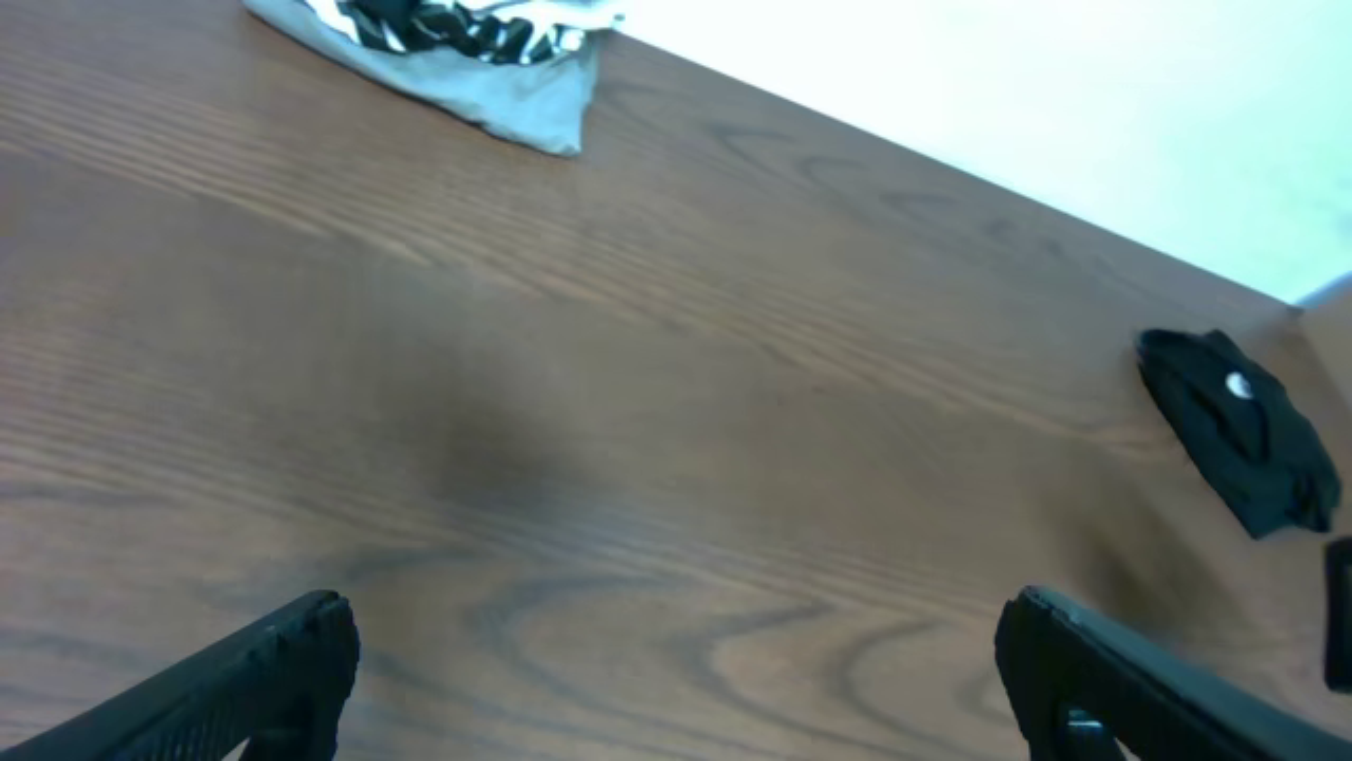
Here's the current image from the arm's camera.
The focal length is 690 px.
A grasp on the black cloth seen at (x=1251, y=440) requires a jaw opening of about 0.11 metres.
